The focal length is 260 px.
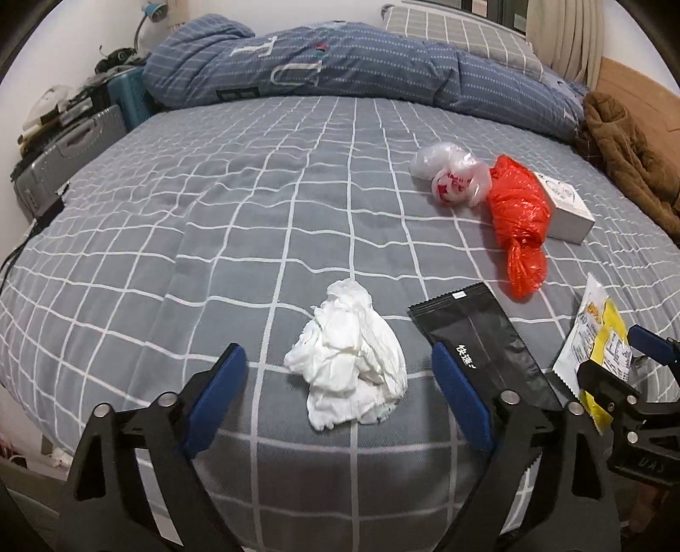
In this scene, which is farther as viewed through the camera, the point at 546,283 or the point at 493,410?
the point at 546,283

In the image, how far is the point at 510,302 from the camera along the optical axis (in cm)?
15.3

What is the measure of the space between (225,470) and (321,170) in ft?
0.899

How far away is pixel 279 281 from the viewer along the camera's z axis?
16.1cm

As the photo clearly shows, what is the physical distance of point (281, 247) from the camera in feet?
0.596

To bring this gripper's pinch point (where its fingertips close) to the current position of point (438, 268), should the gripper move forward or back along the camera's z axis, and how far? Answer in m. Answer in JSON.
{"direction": "forward", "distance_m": 0.050}

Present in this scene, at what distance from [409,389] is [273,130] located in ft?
1.446

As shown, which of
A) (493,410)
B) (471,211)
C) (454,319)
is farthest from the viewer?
(471,211)

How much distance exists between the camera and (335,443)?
103 mm

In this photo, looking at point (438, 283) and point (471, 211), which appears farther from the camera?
point (471, 211)

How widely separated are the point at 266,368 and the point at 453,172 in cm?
20.3

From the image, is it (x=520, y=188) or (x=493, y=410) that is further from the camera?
(x=520, y=188)

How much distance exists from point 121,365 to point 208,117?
66.4cm

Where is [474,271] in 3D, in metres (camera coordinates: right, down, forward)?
(0.102, -0.005, 0.177)

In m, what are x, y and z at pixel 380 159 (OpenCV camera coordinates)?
(0.052, -0.145, 0.294)

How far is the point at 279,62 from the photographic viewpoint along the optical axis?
55.0cm

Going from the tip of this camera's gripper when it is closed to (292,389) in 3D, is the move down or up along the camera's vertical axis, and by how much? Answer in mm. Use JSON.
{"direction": "down", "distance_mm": 19}

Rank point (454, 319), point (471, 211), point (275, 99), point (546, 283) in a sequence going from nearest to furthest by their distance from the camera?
point (454, 319) < point (546, 283) < point (471, 211) < point (275, 99)

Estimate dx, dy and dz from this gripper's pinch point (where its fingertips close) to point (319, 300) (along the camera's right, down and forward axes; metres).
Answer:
(-0.011, -0.022, 0.026)

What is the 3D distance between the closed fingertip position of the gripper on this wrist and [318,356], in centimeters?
2.8

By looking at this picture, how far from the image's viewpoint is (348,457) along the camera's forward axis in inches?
3.89

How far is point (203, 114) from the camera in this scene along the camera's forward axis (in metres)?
0.572

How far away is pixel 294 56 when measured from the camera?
0.538 meters

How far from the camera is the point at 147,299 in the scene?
15.1 centimetres

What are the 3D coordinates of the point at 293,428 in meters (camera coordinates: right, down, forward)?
(-0.020, 0.070, 0.106)

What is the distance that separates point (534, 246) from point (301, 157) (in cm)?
26.2

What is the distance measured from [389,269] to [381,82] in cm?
66.9
